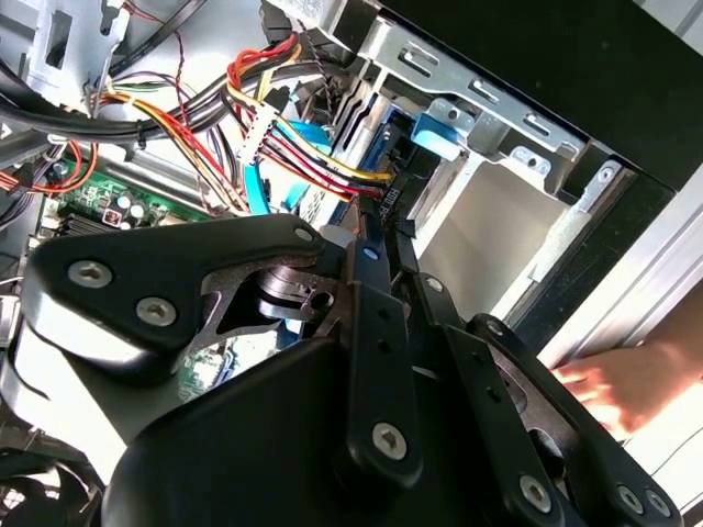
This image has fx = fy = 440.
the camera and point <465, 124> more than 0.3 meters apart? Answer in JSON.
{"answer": false}

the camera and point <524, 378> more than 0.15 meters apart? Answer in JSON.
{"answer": false}

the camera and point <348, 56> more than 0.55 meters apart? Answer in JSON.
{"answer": false}

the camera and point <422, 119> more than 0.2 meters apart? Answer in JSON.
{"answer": false}

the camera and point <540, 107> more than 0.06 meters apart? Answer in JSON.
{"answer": true}

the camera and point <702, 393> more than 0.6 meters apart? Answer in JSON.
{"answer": false}

